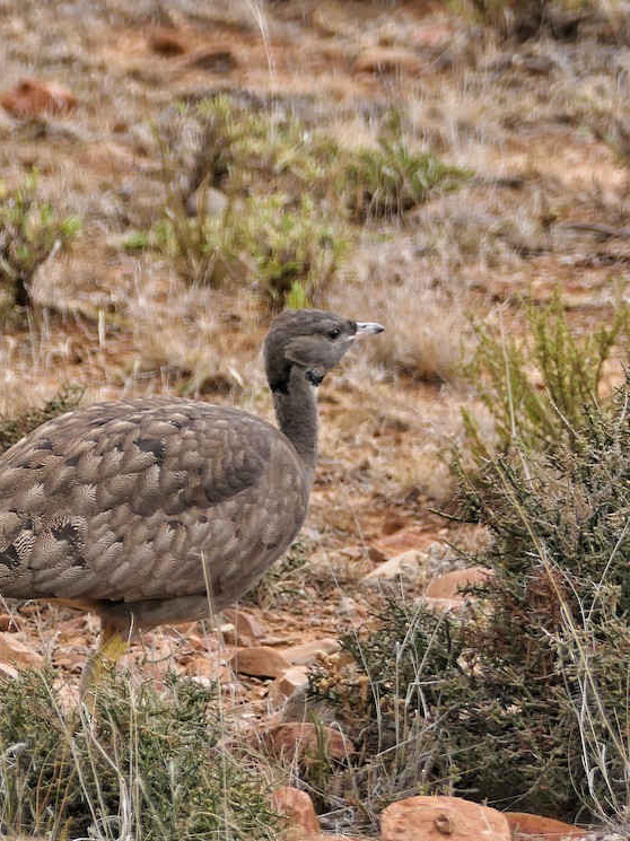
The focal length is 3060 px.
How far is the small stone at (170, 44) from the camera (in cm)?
2773.4
